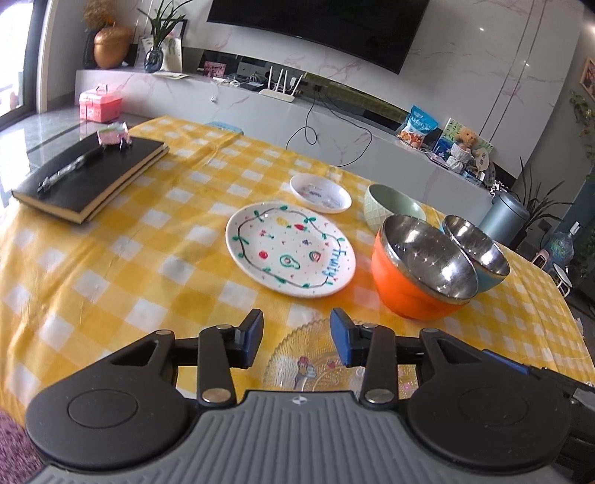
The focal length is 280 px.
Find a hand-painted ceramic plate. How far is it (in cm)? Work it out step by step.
Pixel: (288, 247)
Edges: (226, 226), (354, 272)
Size in pixels = √((354 − 226)² + (272 − 226)²) = 136 px
Real size ≈ 15.3 cm
Depth = focal length × real size ÷ size in pixels = 280 × 15.3 ÷ 136 = 31.5 cm
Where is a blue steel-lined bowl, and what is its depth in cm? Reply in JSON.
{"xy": [490, 261], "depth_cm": 37.0}
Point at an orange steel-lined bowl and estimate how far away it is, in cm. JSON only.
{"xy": [401, 293], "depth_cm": 25.8}
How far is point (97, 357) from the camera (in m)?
0.161
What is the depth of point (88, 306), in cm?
18.7
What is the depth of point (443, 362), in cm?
7.2
